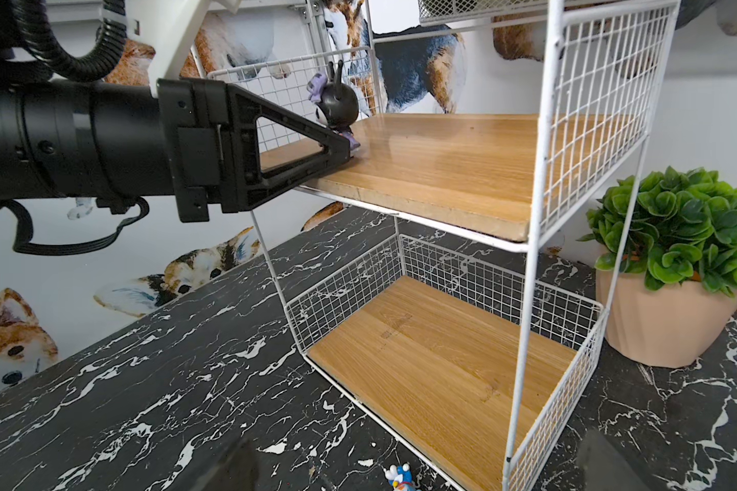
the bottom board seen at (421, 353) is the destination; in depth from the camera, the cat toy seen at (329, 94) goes farther
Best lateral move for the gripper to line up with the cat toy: left.
